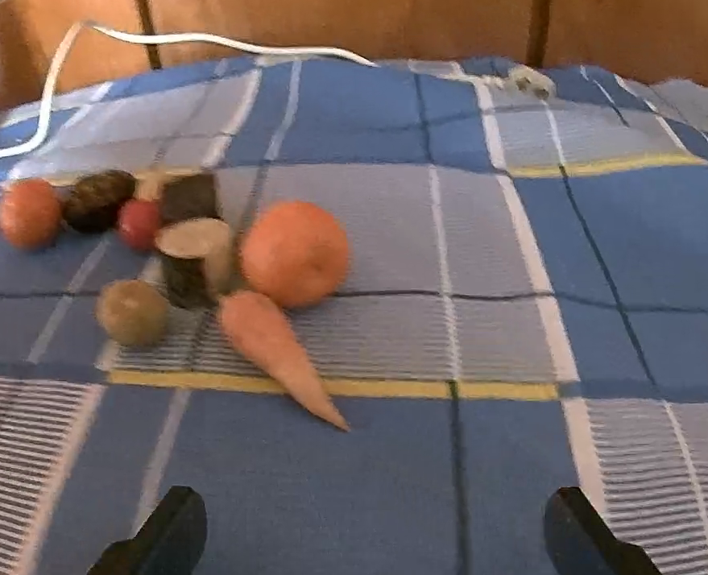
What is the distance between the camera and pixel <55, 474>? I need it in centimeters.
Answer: 13.5 centimeters
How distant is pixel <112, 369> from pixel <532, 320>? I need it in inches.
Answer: 6.4 inches
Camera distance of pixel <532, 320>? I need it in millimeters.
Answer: 181 millimeters
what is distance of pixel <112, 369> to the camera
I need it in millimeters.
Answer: 171 millimeters
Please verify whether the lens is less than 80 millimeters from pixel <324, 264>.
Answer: No
